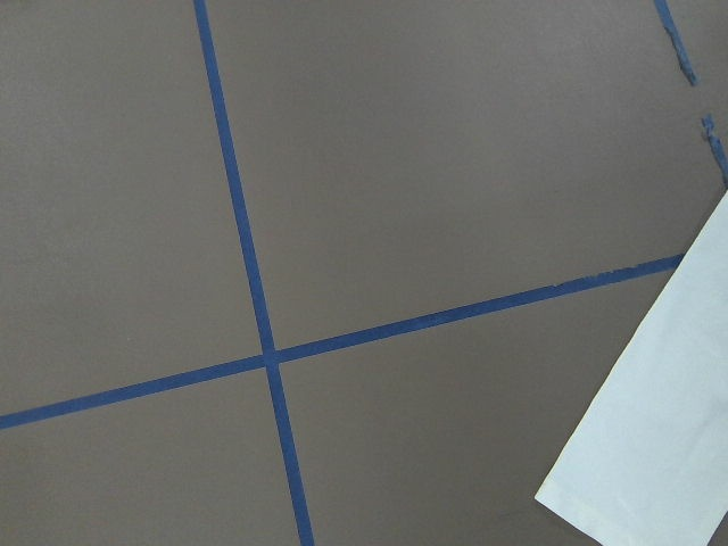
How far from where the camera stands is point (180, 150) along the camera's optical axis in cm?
44.4

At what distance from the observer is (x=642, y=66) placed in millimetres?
457

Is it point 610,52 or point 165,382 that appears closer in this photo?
point 165,382

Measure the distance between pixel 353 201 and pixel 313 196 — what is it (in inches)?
1.31

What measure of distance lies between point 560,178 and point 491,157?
2.31 inches

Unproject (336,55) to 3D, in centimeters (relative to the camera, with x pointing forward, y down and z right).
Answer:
(45.8, -19.2, -2.5)

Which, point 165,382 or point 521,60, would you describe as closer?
point 165,382

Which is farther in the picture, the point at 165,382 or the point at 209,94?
the point at 209,94

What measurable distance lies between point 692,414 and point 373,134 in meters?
0.336

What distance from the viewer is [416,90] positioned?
0.453 meters

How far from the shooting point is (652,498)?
0.397 meters

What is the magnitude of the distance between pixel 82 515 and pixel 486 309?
34.5 centimetres

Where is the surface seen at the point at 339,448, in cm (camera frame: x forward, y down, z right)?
(40.3, 13.2, -1.9)

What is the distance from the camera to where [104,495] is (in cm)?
39.7

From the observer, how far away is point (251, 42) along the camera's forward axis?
0.461 metres

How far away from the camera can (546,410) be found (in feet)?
1.338

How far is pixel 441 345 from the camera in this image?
41.6 centimetres

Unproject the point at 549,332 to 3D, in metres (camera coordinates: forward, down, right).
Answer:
(0.418, 0.045, 0.146)

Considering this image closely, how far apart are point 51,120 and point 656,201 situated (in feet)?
1.680

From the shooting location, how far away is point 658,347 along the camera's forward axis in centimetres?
41.5

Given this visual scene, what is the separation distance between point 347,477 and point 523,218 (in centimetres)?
24.7
